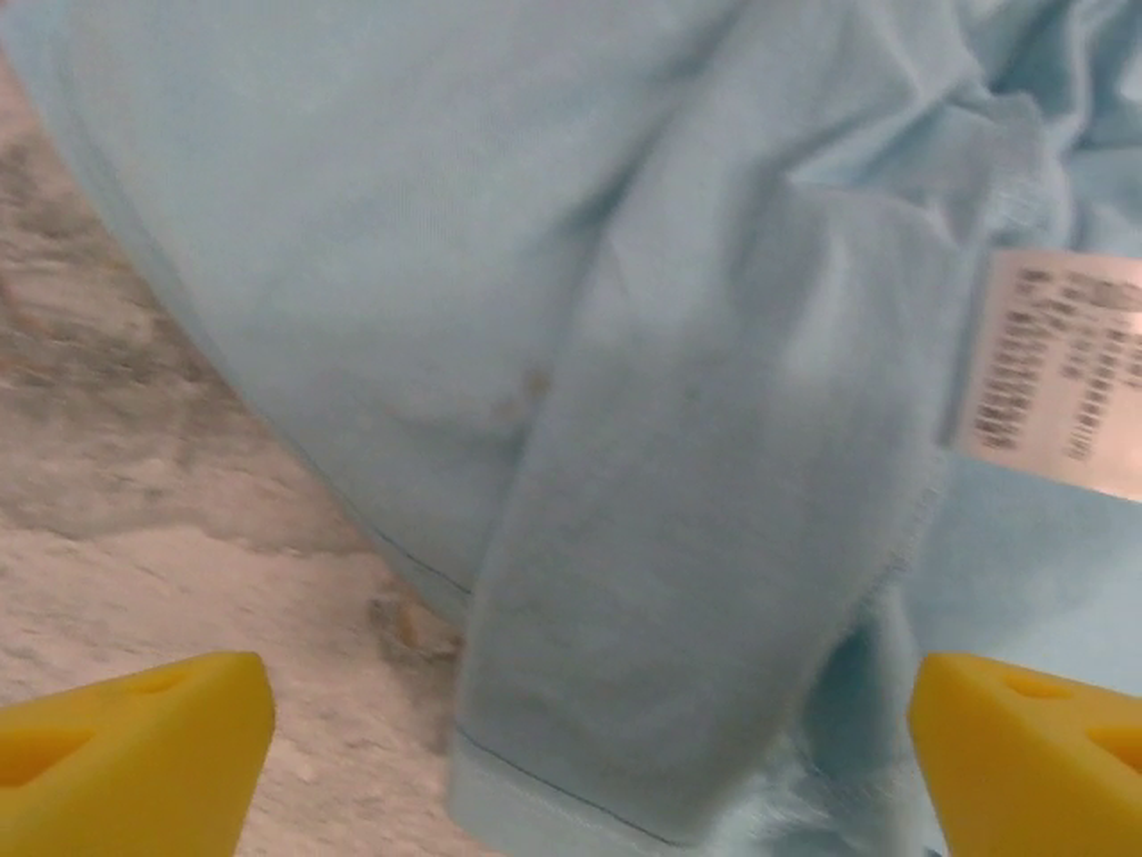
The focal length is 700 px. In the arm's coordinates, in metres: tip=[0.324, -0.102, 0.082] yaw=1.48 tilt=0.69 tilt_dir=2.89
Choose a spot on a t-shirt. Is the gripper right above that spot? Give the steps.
T-shirt: at (536, 268)
Where the gripper would land: (569, 671)
Error right in the image ≈ -0.007 m
Error up in the image ≈ 0.074 m
Image right, in the arm's axes = (cos(yaw), sin(yaw)) = (cos(1.48), sin(1.48)) = (0.091, 0.996)
Image up, in the arm's axes = (-sin(yaw), cos(yaw)) = (-0.996, 0.091)
Move = error right × image right + error up × image up = -0.007 × (0.091, 0.996) + 0.074 × (-0.996, 0.091) = (-0.074, 0.000) m
Target = tip + move = (0.324, -0.102) + (-0.074, 0.000) = (0.250, -0.102) m
Length of the move = √((-0.074)² + 0.000²) = 0.074 m
Lined up (within 0.02 m)? 0.074 ≥ 0.02, so no
